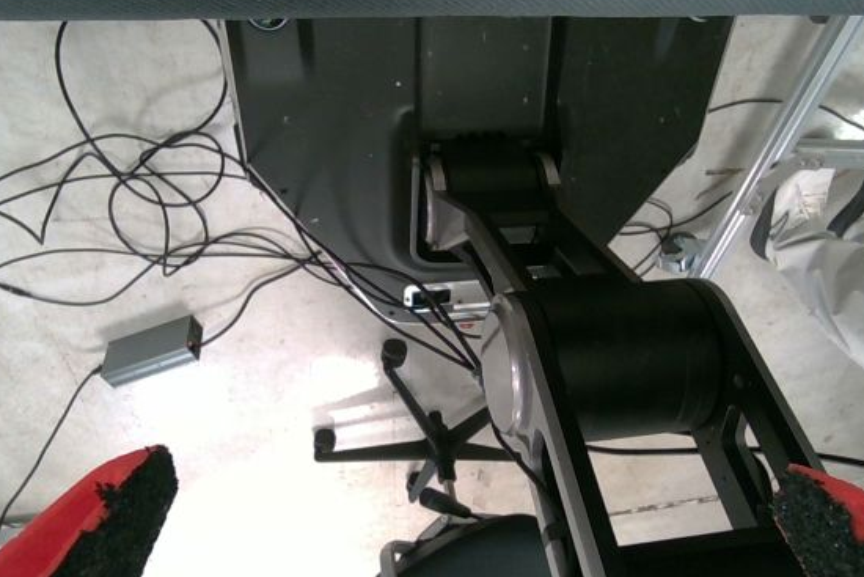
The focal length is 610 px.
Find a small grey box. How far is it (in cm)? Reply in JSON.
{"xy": [150, 349], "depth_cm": 129.3}
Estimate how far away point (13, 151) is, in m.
1.01
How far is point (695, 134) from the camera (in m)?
0.84
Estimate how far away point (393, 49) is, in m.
0.72
